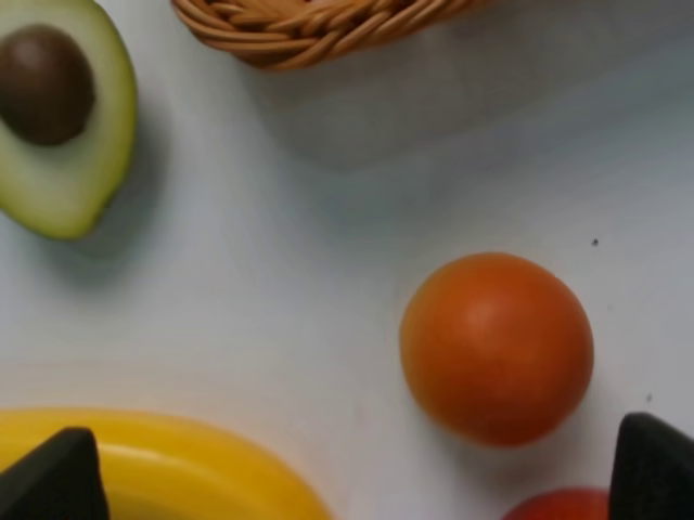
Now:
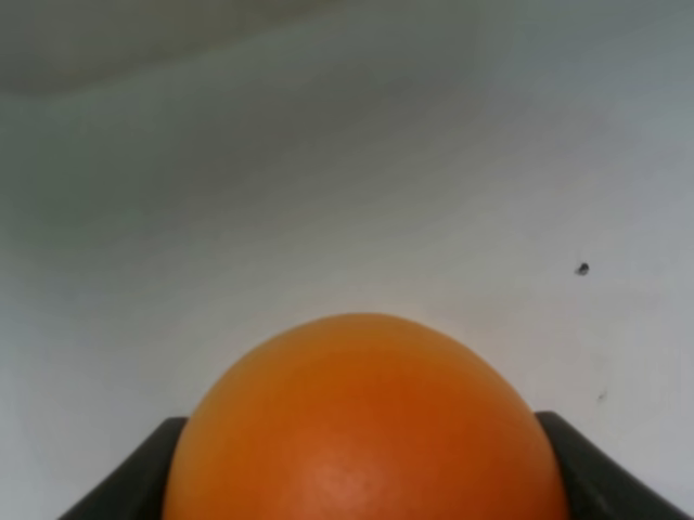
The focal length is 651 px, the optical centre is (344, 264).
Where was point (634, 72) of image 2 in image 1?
[627, 126]
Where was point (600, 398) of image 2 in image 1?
[623, 290]
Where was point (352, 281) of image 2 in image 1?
[492, 231]
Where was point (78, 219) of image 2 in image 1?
[363, 203]
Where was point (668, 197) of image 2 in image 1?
[650, 186]
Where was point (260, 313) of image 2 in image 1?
[446, 247]
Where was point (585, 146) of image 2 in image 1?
[605, 162]
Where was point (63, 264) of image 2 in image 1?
[355, 225]
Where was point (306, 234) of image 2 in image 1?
[468, 208]
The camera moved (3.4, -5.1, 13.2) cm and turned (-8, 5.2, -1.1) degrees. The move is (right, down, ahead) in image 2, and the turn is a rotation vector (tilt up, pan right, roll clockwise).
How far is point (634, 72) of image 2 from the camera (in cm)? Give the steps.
Match in image 1: (627, 126)
Lens distortion: small
Corrected for the turn = (627, 126) rotated by (8, -5.2, 1.1) degrees = (572, 39)
Shift in x = 572 - 634 = -62 px
Pixels from centre = 572 - 344 = 228 px
Depth = (focal length * move right - pixels from centre * move ahead) / shift = (651 * 3.4 - 228 * 13.2) / (-62) = (2213.4 - 3009.6) / (-62) = -796.2 / (-62) = 12.8 cm
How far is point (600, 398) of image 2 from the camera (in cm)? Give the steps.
Match in image 1: (623, 290)
Lens distortion: small
Corrected for the turn = (623, 290) rotated by (8, -5.2, 1.1) degrees = (557, 204)
Shift in y = 204 - 398 = -194 px
Pixels from centre = 204 - 264 = -60 px
Depth = (focal length * move down - pixels from centre * move ahead) / shift = (651 * (-5.1) - (-60) * 13.2) / (-194) = (-3320.1 - (-792)) / (-194) = -2528.1 / (-194) = 13.0 cm
